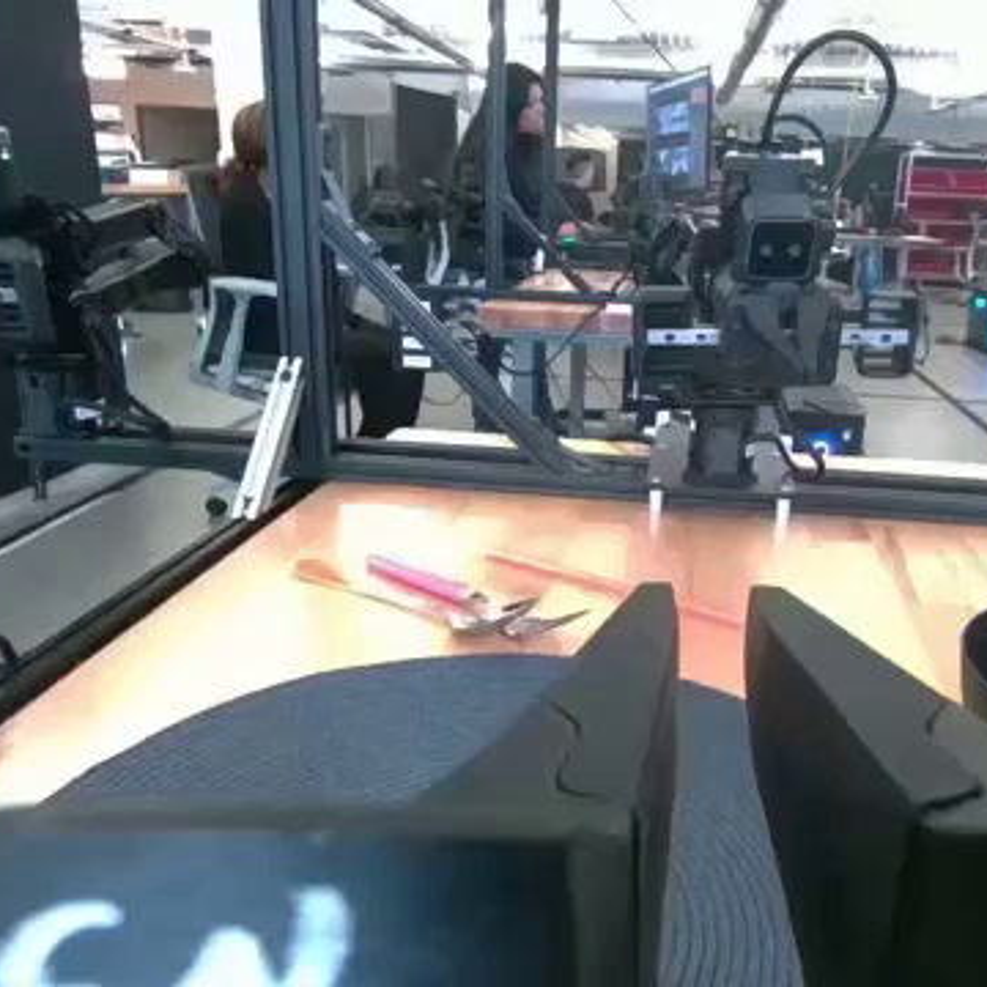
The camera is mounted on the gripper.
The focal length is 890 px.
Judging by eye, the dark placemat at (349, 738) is 41.9 cm from the camera.
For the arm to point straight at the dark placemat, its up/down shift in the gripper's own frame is 20.5 cm down.
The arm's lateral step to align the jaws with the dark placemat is 14.1 cm left.
